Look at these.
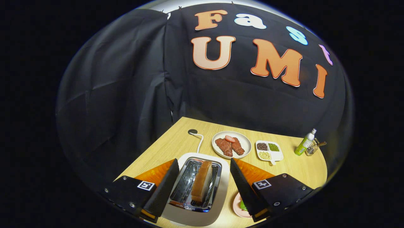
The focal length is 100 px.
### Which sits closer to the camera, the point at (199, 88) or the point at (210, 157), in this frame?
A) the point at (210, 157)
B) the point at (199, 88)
A)

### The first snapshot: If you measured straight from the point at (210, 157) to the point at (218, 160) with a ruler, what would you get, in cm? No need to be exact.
2 centimeters.

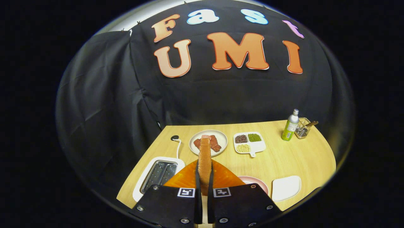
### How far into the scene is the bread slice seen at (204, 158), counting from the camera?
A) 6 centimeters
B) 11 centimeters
B)

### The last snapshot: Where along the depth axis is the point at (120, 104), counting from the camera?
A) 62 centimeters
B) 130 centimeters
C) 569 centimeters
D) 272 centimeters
A)

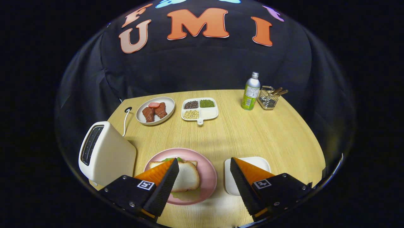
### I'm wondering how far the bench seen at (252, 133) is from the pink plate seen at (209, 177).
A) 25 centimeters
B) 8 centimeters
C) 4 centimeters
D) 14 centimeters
A)

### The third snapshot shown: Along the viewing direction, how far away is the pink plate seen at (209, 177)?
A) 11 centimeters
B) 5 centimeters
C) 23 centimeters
C)

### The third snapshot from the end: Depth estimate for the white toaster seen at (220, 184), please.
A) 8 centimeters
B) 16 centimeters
B)

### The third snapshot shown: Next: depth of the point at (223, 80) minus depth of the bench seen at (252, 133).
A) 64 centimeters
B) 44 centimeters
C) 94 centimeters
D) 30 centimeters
D)

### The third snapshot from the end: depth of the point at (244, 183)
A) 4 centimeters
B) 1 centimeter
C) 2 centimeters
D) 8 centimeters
D)

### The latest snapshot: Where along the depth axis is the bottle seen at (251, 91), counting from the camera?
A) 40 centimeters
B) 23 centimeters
A)

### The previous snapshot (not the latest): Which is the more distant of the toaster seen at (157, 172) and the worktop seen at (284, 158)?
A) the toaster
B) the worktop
B)

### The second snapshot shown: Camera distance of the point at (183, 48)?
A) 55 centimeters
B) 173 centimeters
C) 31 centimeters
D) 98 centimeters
A)

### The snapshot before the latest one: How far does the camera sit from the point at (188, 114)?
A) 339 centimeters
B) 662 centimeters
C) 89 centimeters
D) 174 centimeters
C)

